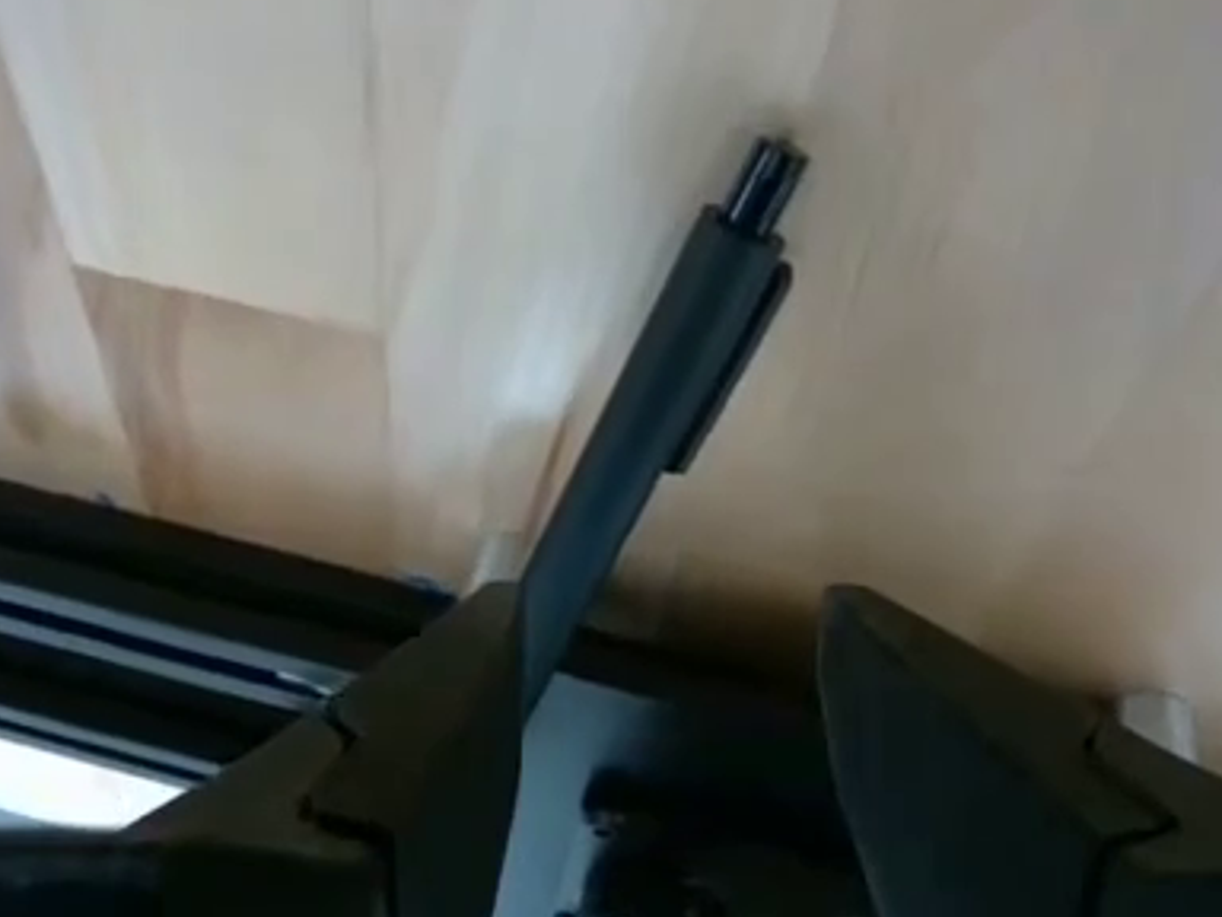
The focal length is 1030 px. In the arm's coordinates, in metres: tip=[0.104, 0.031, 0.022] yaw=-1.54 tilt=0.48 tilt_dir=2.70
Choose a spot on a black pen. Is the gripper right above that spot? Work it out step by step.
Black pen: at (669, 399)
Going straight down, the gripper lands at: (720, 432)
Gap right in the picture ≈ -0.006 m
Gap up in the picture ≈ 0.007 m
Picture right, in the arm's axes = (cos(yaw), sin(yaw)) = (cos(-1.54), sin(-1.54)) = (0.031, -1.000)
Picture up, in the arm's axes = (-sin(yaw), cos(yaw)) = (1.000, 0.031)
Move = gap right · picture right + gap up · picture up = -0.006 · (0.031, -1.000) + 0.007 · (1.000, 0.031) = (0.007, 0.006) m
Goal = tip + move = (0.104, 0.031) + (0.007, 0.006) = (0.111, 0.037) m
Length of the move = √(0.007² + 0.006²) = 0.009 m
Lined up (within 0.02 m)? 0.009 < 0.02, so yes
